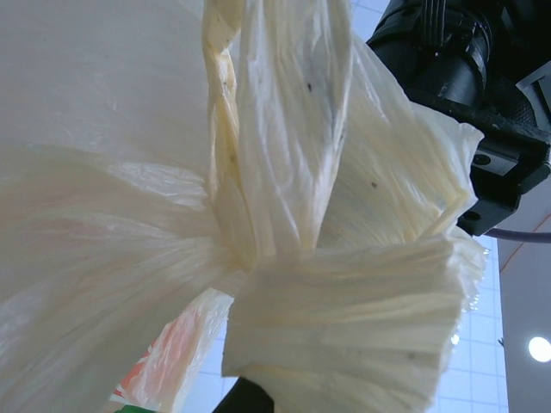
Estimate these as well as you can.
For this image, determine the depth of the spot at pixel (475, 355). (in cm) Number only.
68.7
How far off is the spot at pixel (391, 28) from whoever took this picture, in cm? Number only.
14.1
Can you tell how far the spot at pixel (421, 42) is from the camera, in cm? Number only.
13.3
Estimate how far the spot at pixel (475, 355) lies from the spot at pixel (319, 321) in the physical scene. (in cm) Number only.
78.6
